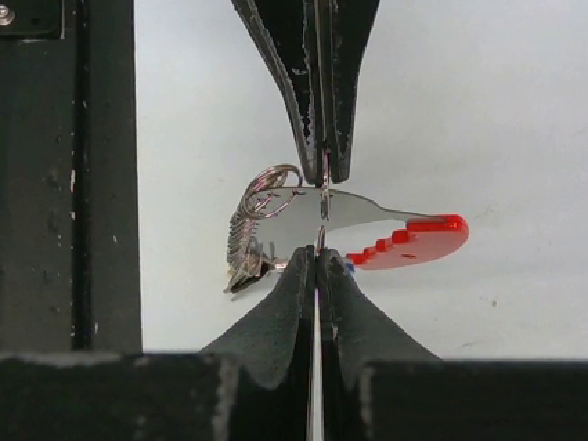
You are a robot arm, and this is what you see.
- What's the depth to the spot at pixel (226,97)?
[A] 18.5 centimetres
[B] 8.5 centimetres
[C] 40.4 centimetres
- [C] 40.4 centimetres
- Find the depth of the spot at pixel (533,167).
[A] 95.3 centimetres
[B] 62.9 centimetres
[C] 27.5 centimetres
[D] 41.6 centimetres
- [D] 41.6 centimetres
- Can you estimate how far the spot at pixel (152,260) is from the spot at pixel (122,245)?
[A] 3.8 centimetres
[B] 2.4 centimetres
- [B] 2.4 centimetres
